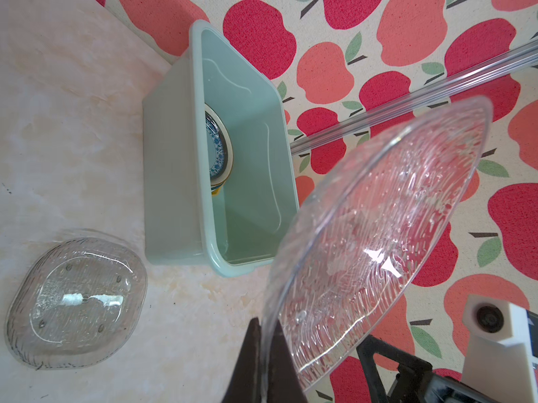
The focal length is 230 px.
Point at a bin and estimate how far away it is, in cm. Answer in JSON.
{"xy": [171, 175], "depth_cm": 34.6}
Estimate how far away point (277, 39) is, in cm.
51.8
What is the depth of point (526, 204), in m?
0.473
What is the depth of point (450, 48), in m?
0.543
